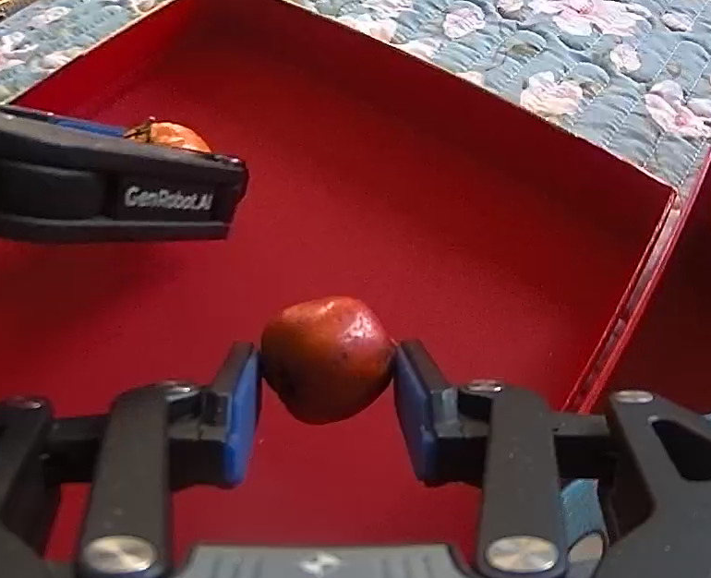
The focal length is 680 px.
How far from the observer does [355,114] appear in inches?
11.63

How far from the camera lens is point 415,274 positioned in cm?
24.9

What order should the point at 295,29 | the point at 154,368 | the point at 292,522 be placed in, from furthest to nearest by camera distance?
1. the point at 295,29
2. the point at 154,368
3. the point at 292,522

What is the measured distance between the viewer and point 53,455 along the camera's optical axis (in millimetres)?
84

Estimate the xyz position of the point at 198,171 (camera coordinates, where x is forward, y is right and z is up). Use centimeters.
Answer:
(15.0, -3.5, 2.6)

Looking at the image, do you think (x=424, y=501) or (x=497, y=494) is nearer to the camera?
(x=497, y=494)

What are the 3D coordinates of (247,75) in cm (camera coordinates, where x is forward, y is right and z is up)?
(31.1, -5.1, 10.1)

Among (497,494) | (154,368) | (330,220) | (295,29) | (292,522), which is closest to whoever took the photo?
(497,494)

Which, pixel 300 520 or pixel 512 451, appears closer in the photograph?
pixel 512 451

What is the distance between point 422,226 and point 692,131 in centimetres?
15.4

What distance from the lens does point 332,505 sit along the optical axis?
20.1cm

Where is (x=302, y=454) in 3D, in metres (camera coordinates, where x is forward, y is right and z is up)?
(0.211, -0.016, -0.052)

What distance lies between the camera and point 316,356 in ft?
0.418

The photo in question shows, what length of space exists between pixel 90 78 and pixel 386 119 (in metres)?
0.136

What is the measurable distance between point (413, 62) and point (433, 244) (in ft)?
0.258

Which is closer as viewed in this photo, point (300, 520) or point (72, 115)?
point (300, 520)

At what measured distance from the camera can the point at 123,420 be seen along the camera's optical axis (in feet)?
0.280

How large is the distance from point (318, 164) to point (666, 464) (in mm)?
224

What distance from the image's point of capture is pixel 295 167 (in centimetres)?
27.8

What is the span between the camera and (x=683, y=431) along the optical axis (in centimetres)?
8.3

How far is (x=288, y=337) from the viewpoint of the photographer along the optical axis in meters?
0.130

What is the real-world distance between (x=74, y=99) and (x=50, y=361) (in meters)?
0.126

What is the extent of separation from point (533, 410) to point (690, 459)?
0.077 ft
